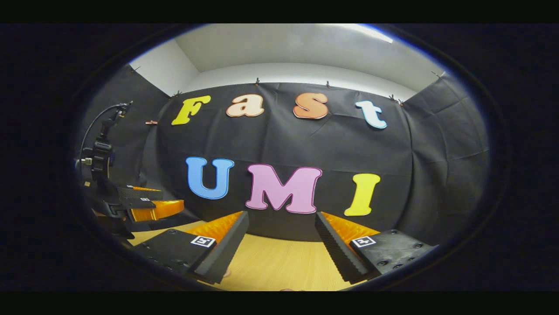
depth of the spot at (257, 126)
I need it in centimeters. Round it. about 68 cm
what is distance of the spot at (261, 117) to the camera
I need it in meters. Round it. about 0.68 m
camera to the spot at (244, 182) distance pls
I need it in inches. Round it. about 27 in
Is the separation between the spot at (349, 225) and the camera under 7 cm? no
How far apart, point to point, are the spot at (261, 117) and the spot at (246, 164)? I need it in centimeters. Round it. about 31 cm
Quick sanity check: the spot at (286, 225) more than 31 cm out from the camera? yes
